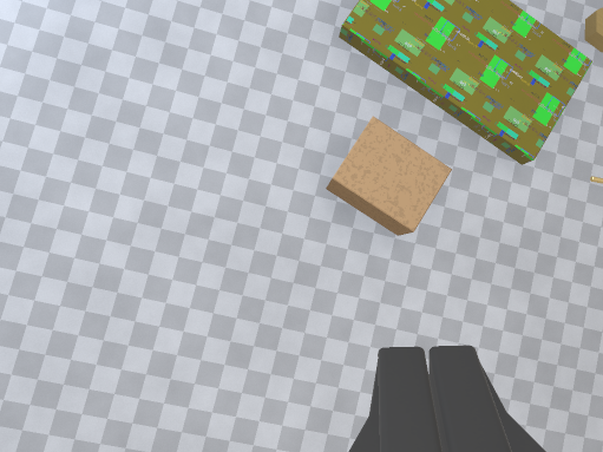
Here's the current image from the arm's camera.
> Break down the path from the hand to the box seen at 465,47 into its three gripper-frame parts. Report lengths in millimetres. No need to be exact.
Right 60 millimetres, up 78 millimetres and forward 325 millimetres
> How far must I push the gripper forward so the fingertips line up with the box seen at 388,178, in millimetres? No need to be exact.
248 millimetres
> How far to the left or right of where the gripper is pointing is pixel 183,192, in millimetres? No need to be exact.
Left 149 millimetres
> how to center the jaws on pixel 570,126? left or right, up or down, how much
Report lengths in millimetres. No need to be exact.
Right 154 millimetres and up 15 millimetres
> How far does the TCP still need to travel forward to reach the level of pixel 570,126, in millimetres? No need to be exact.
343 millimetres
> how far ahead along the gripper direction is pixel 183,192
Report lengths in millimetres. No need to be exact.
270 millimetres
